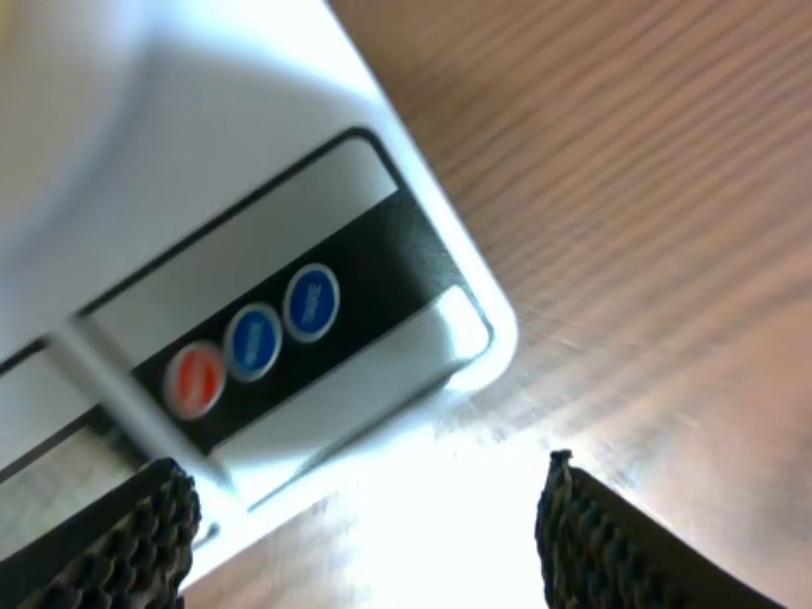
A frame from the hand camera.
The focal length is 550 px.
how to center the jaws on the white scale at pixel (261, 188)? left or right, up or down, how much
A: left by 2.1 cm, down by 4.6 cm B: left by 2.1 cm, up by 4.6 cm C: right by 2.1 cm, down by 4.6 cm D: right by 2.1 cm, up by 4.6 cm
B
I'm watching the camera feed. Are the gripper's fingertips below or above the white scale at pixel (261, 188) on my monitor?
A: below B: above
A
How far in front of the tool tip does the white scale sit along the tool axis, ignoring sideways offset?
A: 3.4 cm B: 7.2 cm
A
